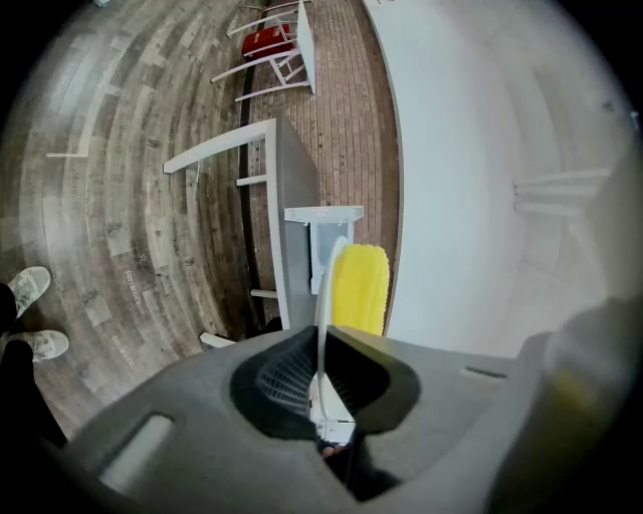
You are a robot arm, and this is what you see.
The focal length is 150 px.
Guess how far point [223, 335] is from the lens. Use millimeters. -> Around 1020 millimeters
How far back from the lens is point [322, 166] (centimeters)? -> Around 115.3 centimeters
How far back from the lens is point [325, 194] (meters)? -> Around 1.210 meters
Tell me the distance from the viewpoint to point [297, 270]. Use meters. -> Around 0.653 meters
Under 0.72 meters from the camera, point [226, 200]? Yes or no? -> No
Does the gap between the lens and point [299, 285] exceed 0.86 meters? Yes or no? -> No
